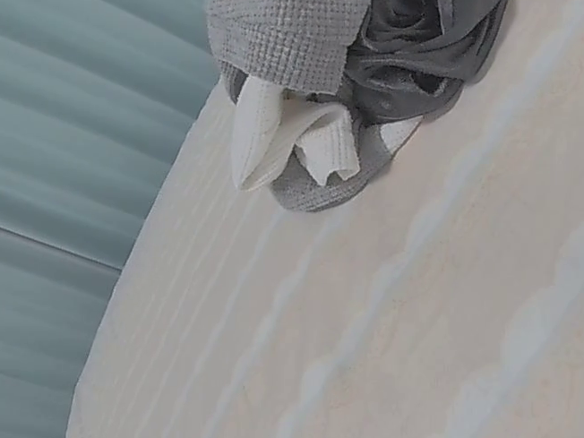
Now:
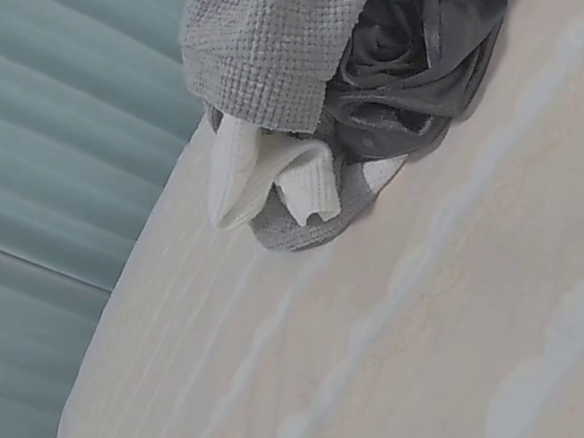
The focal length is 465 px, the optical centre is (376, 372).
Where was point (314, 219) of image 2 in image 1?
[334, 179]
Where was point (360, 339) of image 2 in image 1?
[381, 287]
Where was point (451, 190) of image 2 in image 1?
[466, 146]
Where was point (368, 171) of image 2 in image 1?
[385, 132]
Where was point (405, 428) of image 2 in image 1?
[426, 362]
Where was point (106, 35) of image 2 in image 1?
[112, 14]
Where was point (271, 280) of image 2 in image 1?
[292, 238]
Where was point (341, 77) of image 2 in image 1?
[361, 42]
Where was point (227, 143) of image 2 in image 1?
[252, 106]
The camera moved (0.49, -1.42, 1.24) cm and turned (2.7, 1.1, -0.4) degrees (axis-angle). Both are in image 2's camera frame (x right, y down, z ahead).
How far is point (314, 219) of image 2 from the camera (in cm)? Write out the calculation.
Match in image 1: (334, 179)
Lens distortion: too large to triangulate
Depth ~ 22.9 cm
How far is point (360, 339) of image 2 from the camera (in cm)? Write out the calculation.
Match in image 1: (381, 287)
Lens distortion: small
Corrected for the turn = (381, 287) rotated by (-2.7, -1.1, 0.4) degrees = (373, 309)
Disparity in y = 309 - 339 = -30 px
Pixels from centre = 309 - 372 = -63 px
Depth = (focal length * move down - pixels from centre * move ahead) / disparity = (465 * (-1.42) - (-63) * 1.24) / (-30) = (-660.3 - (-78.12)) / (-30) = -582.18 / (-30) = 19.4 cm
